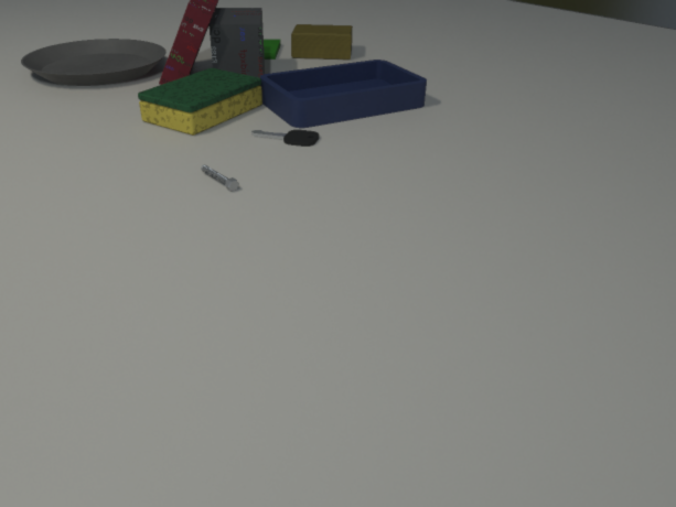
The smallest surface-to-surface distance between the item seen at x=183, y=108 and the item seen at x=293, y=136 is 3.5 cm.
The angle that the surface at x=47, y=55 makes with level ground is 40°.
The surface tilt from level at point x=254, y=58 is 90°.
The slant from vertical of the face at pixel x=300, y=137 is 88°.
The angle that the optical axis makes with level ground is 33°.
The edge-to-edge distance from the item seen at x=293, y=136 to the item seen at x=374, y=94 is 1.2 cm.
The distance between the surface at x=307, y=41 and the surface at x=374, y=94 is 19.8 cm.
